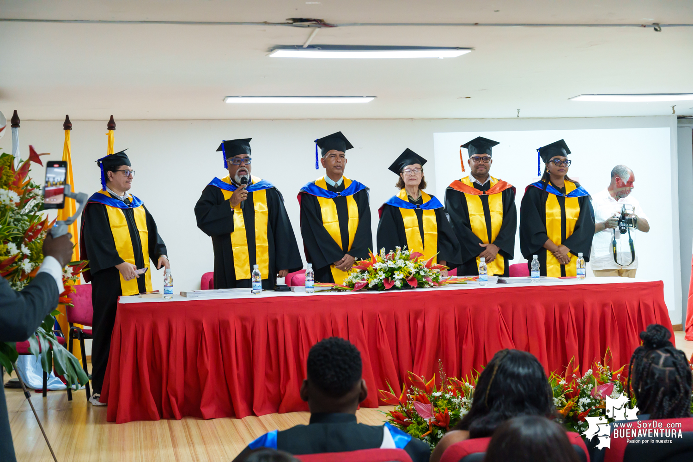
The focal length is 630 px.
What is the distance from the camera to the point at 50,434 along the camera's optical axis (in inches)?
159

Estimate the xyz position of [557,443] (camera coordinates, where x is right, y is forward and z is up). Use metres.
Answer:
(0.39, 1.15, -0.39)

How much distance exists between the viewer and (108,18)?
382cm

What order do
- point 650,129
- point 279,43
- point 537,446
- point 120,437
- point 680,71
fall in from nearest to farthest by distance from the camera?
point 537,446
point 120,437
point 279,43
point 680,71
point 650,129

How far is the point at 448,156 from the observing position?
8211 millimetres

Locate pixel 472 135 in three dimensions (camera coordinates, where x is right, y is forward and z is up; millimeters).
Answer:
(1672, 8328, 1273)

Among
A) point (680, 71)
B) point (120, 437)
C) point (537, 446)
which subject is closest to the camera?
point (537, 446)

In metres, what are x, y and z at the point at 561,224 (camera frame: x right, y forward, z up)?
(2.03, 5.93, 0.06)

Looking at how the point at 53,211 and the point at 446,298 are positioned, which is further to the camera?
the point at 53,211

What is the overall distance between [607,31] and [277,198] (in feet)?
9.30

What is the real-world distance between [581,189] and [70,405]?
15.9 ft

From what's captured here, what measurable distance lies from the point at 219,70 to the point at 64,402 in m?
2.96

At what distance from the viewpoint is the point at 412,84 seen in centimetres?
615

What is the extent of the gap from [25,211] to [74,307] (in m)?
3.06

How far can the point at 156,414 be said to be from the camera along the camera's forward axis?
4090mm

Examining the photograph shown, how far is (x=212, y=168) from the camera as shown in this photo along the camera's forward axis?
7543mm

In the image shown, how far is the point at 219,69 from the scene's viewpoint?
525 centimetres

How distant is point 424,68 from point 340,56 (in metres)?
0.94

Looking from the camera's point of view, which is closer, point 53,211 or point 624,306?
point 624,306

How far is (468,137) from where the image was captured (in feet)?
27.2

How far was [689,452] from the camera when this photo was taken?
162 cm

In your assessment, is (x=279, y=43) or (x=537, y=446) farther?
(x=279, y=43)

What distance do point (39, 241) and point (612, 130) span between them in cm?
792
